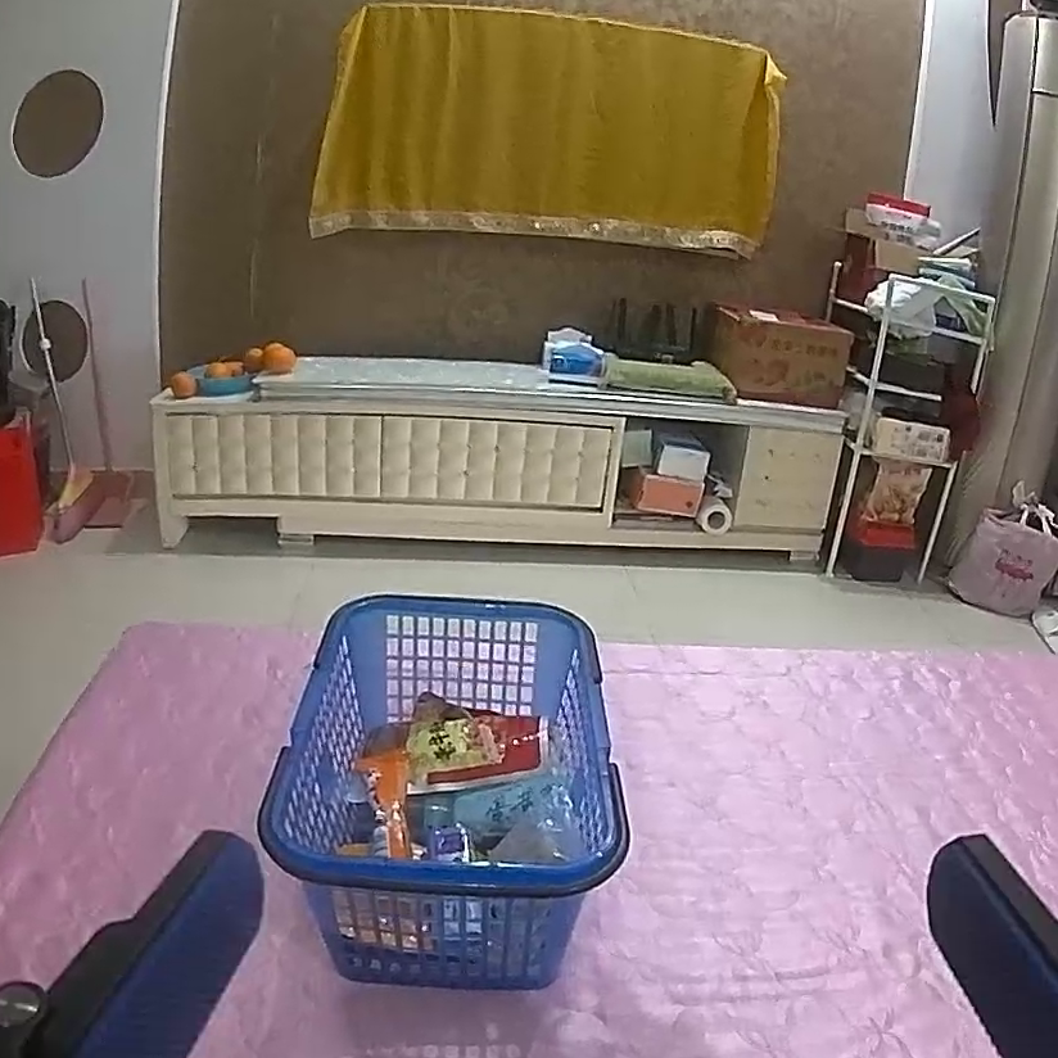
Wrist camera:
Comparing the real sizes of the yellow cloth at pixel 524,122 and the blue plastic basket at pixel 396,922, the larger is the yellow cloth.
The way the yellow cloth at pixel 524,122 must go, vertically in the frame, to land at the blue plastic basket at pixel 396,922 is down.
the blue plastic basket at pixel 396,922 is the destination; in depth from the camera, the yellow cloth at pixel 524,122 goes closer
